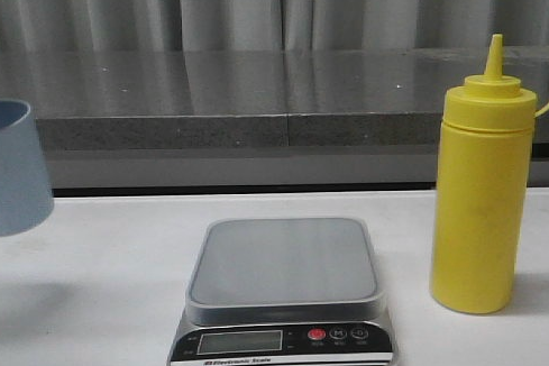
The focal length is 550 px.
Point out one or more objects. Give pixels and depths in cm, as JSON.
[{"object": "yellow squeeze bottle", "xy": [483, 177], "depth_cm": 38.1}, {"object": "silver electronic kitchen scale", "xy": [285, 320], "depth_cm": 37.8}, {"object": "grey curtain", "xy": [206, 8], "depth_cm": 117.9}]
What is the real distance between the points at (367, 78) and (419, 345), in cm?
100.7
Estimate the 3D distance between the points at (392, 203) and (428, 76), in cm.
71.8
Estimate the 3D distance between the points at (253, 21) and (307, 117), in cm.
65.5
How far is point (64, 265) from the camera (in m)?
0.50
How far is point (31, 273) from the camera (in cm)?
49.2
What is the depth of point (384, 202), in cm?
63.3
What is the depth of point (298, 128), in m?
0.63
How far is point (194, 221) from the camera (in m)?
0.59
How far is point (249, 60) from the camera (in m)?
1.21
